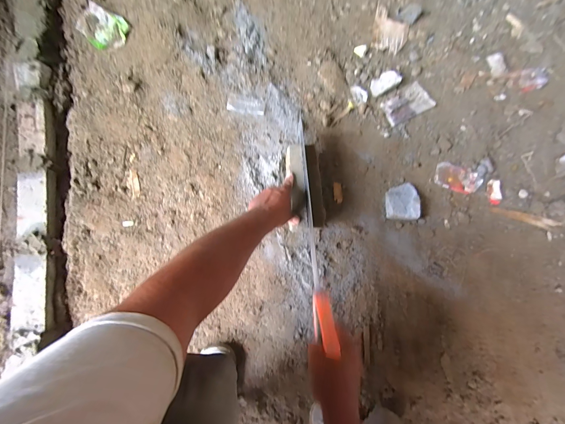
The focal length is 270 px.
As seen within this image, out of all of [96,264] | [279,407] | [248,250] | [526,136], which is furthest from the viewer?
[526,136]

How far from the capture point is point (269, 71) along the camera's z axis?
29.97 inches

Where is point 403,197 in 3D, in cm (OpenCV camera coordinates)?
(31.2, -3.7, 68.7)

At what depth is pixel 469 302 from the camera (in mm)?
662

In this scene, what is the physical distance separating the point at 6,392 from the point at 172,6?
94.4 cm

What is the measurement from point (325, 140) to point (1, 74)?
102.6 cm

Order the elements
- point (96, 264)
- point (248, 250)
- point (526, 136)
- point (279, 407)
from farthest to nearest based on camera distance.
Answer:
point (526, 136) → point (96, 264) → point (279, 407) → point (248, 250)

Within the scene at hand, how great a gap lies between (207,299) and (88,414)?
0.505 ft

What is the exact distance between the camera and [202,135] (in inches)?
28.36

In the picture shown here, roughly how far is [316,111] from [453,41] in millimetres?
509

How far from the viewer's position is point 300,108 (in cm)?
74.2

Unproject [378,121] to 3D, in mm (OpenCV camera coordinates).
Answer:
(272, -256, 749)

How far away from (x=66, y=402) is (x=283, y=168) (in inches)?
22.68

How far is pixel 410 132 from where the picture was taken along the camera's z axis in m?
0.751

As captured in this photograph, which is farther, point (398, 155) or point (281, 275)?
point (398, 155)

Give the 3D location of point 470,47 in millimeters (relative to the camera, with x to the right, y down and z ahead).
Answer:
(581, -510, 811)

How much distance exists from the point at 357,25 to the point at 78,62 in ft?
2.848

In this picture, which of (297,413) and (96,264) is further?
(96,264)

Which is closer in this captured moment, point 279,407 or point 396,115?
point 279,407

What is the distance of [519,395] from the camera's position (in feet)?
2.028

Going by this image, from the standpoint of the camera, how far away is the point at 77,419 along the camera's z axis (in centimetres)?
15.3

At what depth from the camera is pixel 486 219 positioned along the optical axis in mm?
708

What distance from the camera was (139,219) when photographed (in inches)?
27.20
